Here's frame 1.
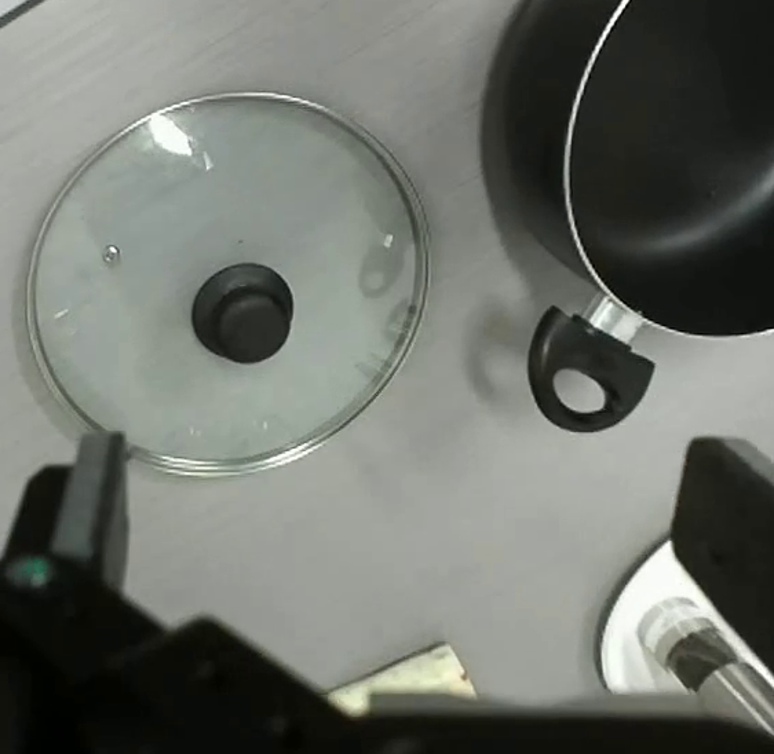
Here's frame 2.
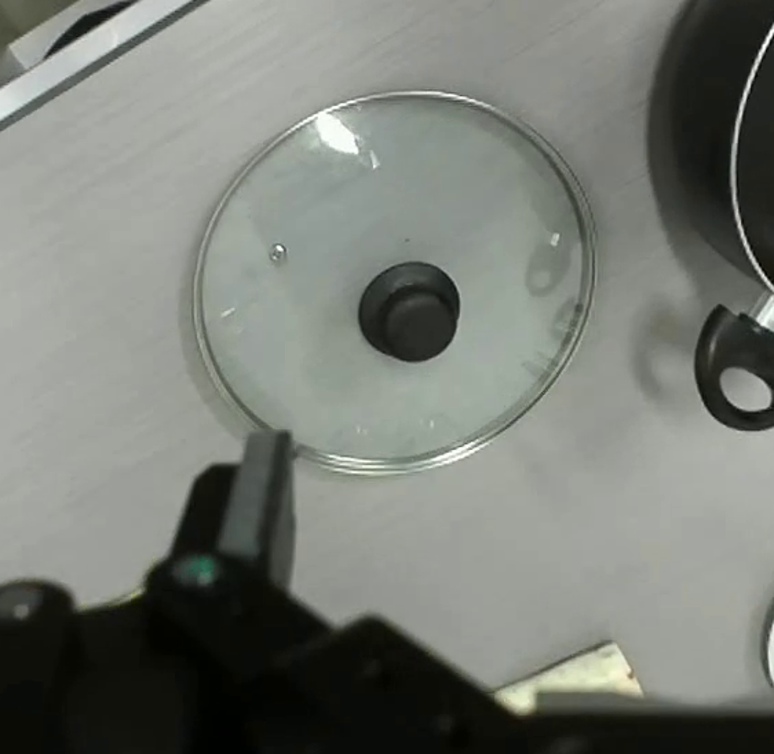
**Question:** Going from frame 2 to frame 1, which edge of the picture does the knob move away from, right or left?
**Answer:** Right.

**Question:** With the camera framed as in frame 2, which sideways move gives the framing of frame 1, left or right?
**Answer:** Right.

